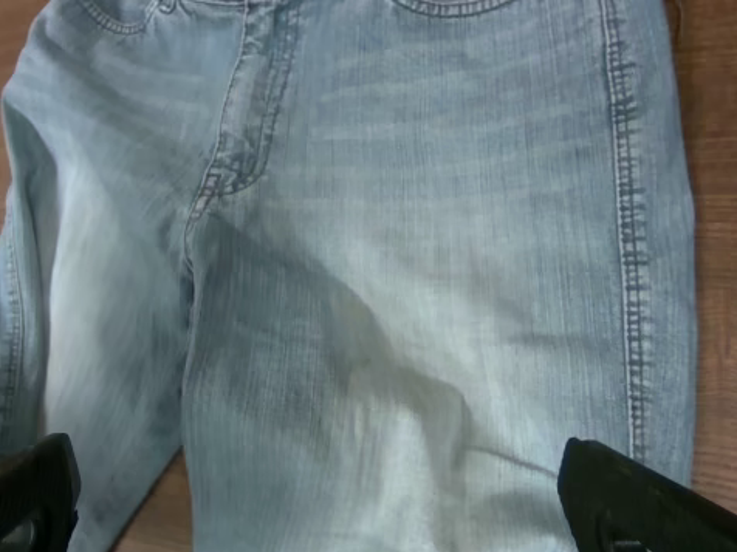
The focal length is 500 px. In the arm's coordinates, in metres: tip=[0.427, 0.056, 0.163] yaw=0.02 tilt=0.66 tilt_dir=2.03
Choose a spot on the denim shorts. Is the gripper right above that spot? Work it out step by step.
Denim shorts: pixel (339, 286)
Spot straight below the gripper: (437, 397)
Gap right in the picture ≈ -0.053 m
Gap up in the picture ≈ 0.060 m
Picture right, in the arm's axes = (cos(yaw), sin(yaw)) = (cos(0.02), sin(0.02)) = (1.000, 0.020)
Picture up, in the arm's axes = (-sin(yaw), cos(yaw)) = (-0.020, 1.000)
Move = gap right * picture right + gap up * picture up = -0.053 * (1.000, 0.020) + 0.060 * (-0.020, 1.000) = (-0.054, 0.059) m
Target = tip + move = (0.427, 0.056) + (-0.054, 0.059) = (0.373, 0.115) m
Length of the move = sqrt((-0.054)^2 + 0.059^2) = 0.080 m
Lined up (within 0.02 m)? 0.080 >= 0.02, so no
